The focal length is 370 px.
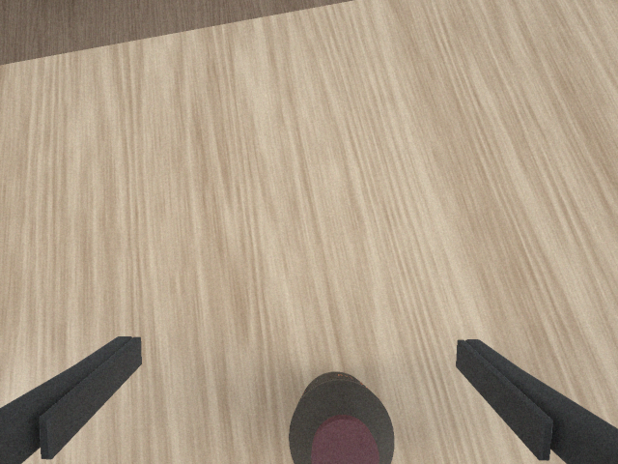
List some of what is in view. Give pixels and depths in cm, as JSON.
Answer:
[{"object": "bottle", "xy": [342, 428], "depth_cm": 16.5}]

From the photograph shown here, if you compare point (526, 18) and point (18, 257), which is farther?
point (526, 18)

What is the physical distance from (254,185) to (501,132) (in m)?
0.241

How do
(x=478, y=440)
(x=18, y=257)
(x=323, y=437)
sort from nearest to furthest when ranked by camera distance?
(x=323, y=437) → (x=478, y=440) → (x=18, y=257)

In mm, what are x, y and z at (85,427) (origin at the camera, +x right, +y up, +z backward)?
(-174, -153, -286)

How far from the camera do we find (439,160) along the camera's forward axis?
1.127ft

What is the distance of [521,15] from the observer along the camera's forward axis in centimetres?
39.2

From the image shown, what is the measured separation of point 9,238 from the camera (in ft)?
1.107

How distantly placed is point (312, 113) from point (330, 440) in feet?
0.957

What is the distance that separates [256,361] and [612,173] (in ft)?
1.171

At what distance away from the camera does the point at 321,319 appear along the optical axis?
0.304 m

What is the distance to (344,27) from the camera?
1.302 ft

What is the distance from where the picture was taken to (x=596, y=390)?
279mm

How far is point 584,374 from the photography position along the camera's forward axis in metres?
0.283

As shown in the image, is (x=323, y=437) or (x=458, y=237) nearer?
(x=323, y=437)

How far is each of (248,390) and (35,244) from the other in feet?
0.776

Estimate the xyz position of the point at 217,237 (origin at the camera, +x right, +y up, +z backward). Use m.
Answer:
(-0.082, -0.005, -0.329)

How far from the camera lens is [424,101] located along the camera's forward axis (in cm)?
36.4
